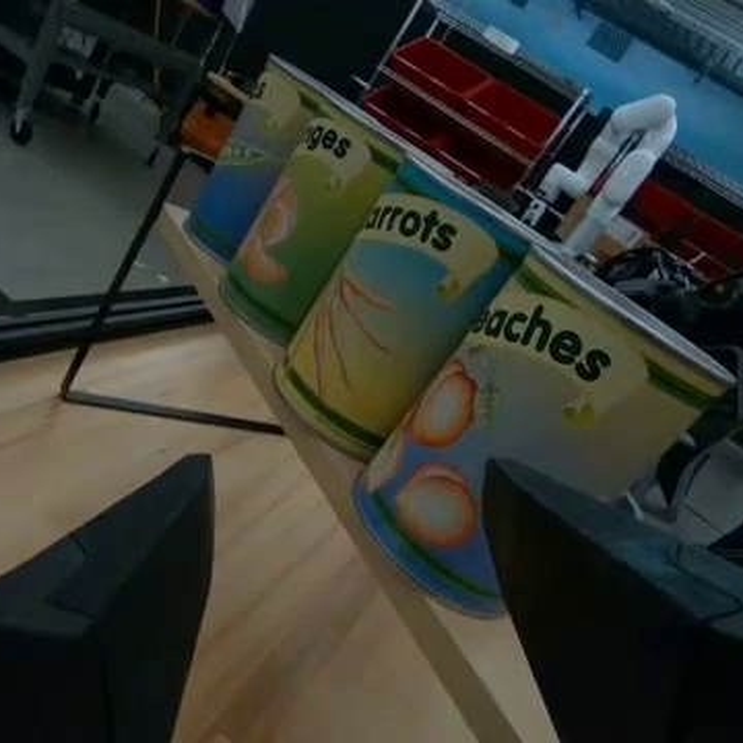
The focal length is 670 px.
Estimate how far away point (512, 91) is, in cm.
333.6
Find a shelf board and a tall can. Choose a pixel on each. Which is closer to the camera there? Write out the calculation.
Shelf board: pixel (469, 647), depth ~ 19.4 cm
Tall can: pixel (285, 104), depth ~ 32.4 cm
Compare the depths: 19.4 < 32.4
Closer to the camera: shelf board
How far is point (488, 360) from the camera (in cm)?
18.9
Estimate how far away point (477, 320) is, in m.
0.204
